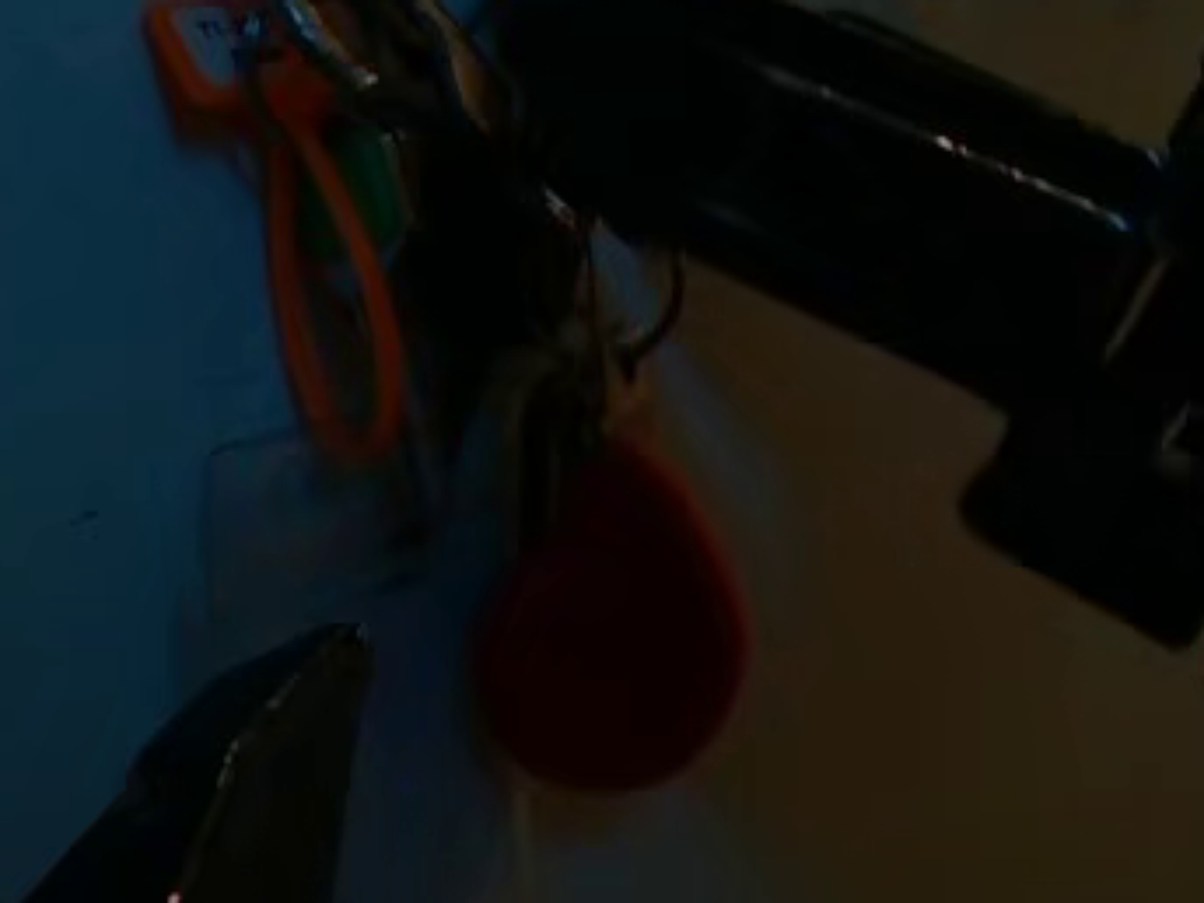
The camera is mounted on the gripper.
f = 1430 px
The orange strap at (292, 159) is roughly 0.012 m across.
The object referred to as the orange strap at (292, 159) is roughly 0.046 m long.
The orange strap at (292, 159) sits 0.156 m from the camera.
